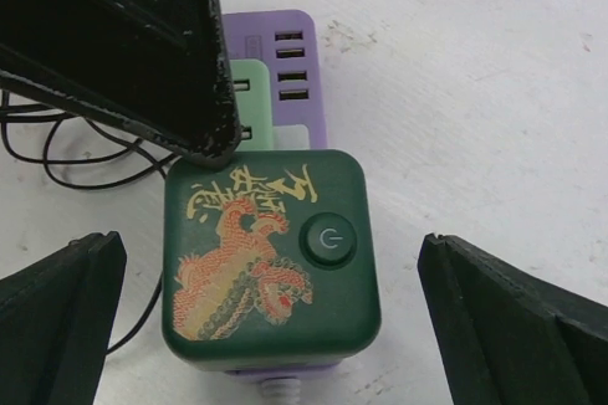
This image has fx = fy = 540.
Prompt: Can you tell me whether moving the gripper 9 inches forward would bring its fingertips beyond the purple USB block at [272, 36]?
Response: yes

Prompt: The purple USB block at [272, 36] is fixed. To meet it, should the dark green cube adapter at [269, 302] go farther from the camera or closer to the camera? Reply with one of those two words.
Response: farther

Prompt: With the gripper heading straight on, would it miss the purple USB block at [272, 36] by more than 1.7 inches?
Response: no

Prompt: Starting at the purple USB block at [272, 36] in the picture, would you move down or up to reach the dark green cube adapter at [269, 302]?
Response: down

